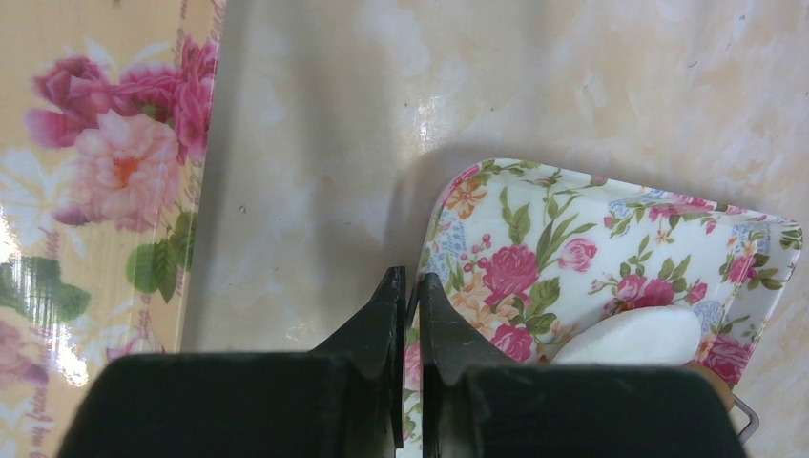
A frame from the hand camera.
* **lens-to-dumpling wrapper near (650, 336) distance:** 20 centimetres
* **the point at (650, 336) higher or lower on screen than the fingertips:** lower
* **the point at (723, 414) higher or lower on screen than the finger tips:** lower
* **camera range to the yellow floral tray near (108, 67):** 10 centimetres
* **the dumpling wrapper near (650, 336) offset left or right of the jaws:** right: 12 centimetres
